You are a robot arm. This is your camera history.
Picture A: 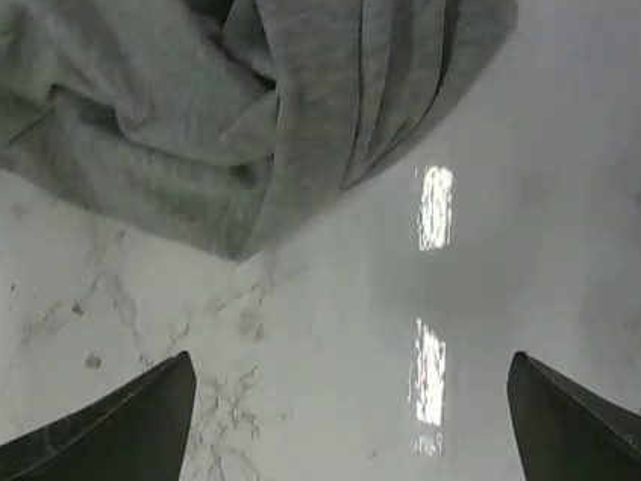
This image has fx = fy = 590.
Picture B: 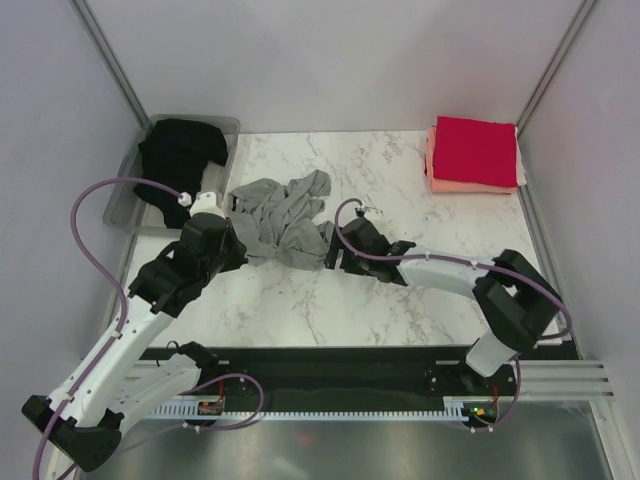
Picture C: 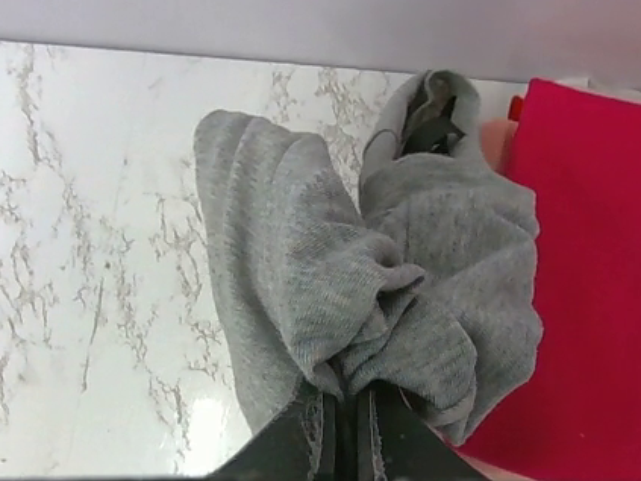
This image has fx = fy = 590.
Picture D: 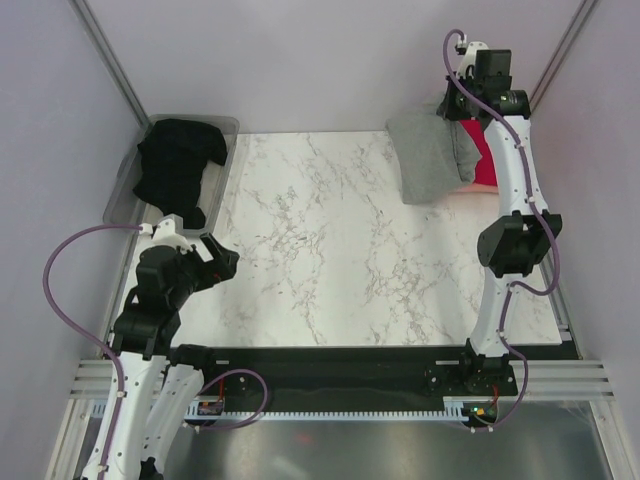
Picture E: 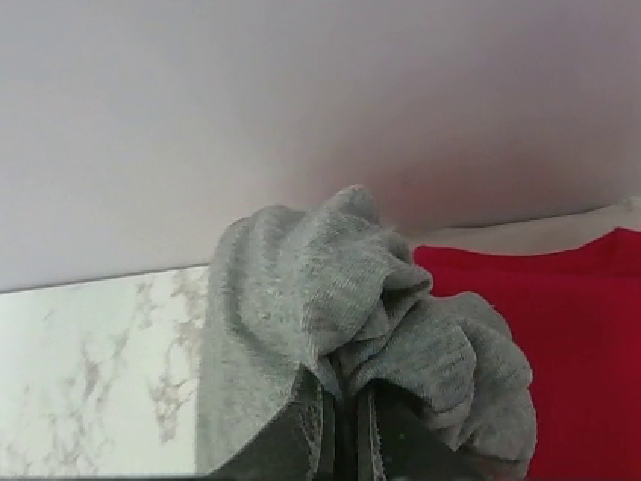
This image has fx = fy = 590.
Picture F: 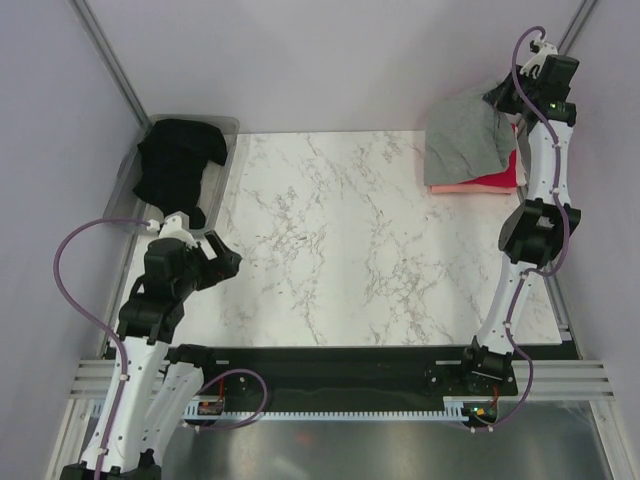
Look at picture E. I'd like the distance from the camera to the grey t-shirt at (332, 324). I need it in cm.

10.9

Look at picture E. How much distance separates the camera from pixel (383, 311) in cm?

11.5

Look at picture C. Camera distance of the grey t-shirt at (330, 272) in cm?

11.8

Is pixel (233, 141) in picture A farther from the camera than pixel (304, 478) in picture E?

yes

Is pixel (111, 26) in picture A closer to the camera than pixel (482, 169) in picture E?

yes

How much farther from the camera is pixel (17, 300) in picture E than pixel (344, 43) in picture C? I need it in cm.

12.8

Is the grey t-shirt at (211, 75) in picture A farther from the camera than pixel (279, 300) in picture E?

yes

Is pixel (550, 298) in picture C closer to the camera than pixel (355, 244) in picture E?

no

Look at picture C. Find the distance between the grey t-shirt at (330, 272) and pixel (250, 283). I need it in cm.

3.1

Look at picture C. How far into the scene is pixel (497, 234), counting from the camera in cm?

15.2

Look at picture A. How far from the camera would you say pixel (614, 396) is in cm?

17.0

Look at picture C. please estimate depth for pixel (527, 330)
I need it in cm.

14.3

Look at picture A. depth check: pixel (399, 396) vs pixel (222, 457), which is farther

pixel (222, 457)

